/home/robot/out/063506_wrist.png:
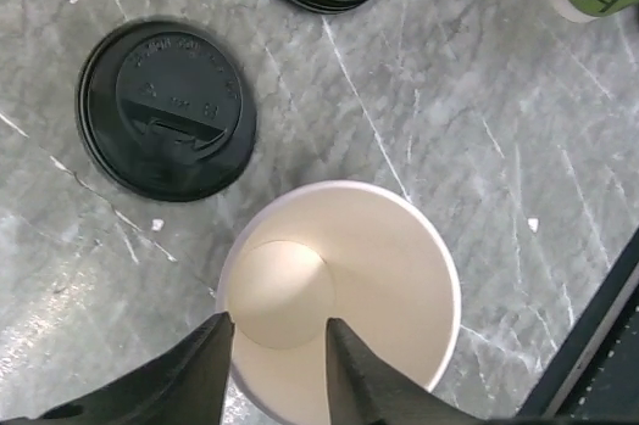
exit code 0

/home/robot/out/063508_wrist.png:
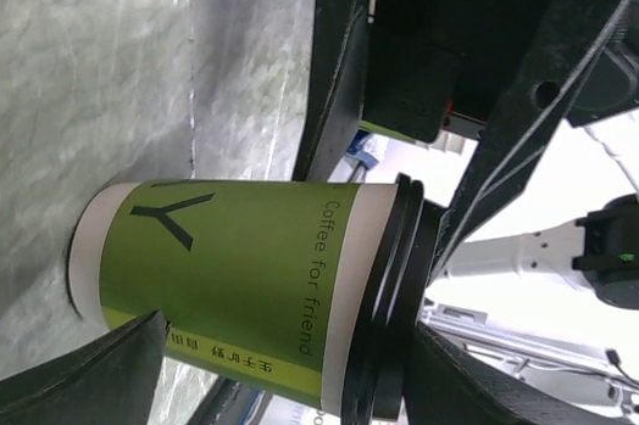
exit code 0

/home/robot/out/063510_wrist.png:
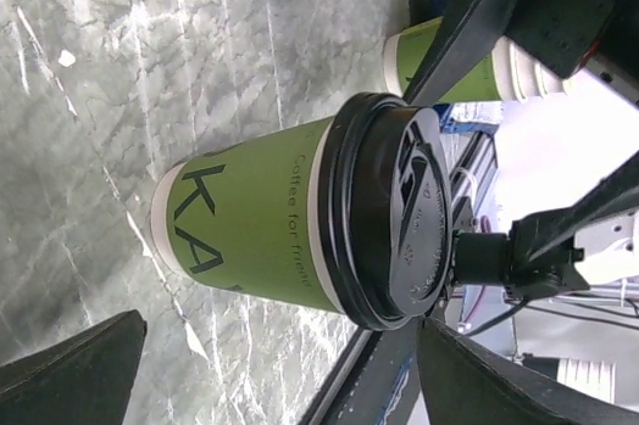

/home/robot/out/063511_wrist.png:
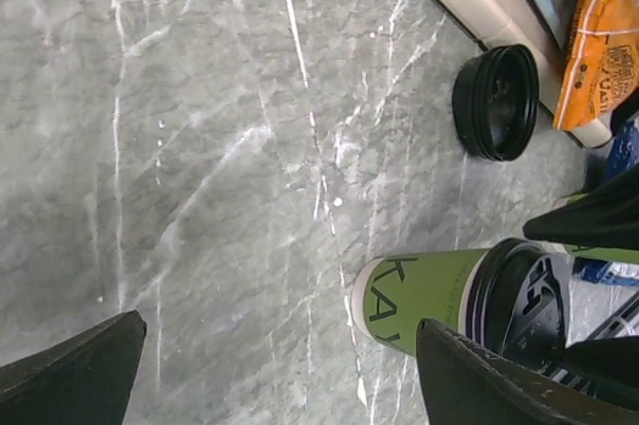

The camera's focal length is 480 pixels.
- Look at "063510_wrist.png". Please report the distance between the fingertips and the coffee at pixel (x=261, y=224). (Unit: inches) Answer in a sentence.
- Distance from the claw tips to the coffee at pixel (x=261, y=224) is estimated at 1.7 in.
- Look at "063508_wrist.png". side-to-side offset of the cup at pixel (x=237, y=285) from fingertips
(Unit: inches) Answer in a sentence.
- The lateral offset of the cup at pixel (x=237, y=285) from the gripper fingertips is 0.5 in left.
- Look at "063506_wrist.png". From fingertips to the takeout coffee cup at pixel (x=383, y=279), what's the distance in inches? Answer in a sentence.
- Measured from the fingertips, the takeout coffee cup at pixel (x=383, y=279) is 3.4 in away.
